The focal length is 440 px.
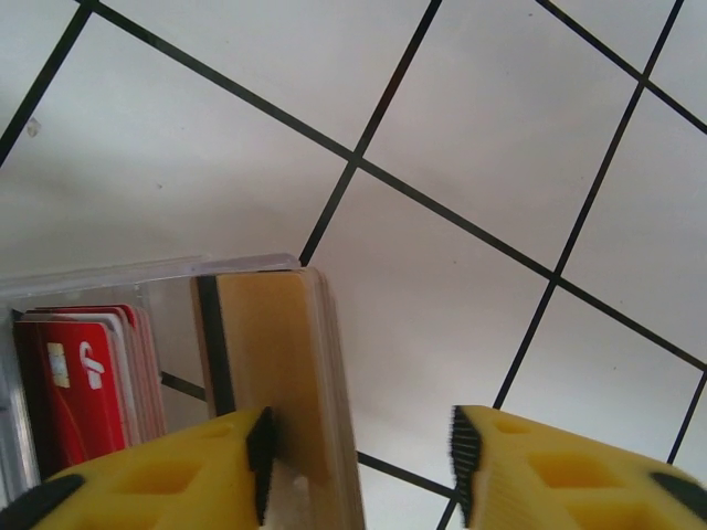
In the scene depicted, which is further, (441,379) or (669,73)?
(669,73)

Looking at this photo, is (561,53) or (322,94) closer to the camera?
(322,94)

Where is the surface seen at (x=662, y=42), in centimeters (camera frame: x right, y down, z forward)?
(14.1, -10.3, 19.7)

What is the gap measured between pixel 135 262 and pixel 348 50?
0.352 ft

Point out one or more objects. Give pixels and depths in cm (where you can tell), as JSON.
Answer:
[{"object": "red cards", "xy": [78, 387], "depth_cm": 9.2}, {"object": "tan card", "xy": [272, 363]}, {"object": "box", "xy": [109, 276], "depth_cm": 14.3}]

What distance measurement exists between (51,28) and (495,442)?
171 millimetres

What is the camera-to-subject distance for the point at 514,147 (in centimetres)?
17.9

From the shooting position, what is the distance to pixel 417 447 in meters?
0.173

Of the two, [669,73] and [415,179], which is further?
[669,73]

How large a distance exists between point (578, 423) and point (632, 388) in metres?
0.033

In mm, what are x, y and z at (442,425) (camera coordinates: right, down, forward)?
(36, 63, 176)

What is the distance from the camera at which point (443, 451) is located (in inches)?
6.95

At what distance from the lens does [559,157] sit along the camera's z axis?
0.185m

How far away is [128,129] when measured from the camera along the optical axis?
0.143 metres

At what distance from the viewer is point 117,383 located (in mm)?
85

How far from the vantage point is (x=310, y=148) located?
6.24 inches

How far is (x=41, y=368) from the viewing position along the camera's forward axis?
0.100 metres

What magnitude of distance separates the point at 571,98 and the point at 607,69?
0.077 ft
